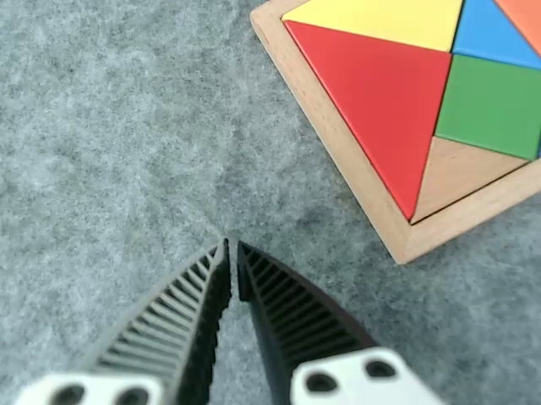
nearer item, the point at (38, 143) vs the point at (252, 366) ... the point at (252, 366)
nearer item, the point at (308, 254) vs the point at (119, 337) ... the point at (119, 337)
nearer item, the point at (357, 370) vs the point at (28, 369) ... the point at (357, 370)
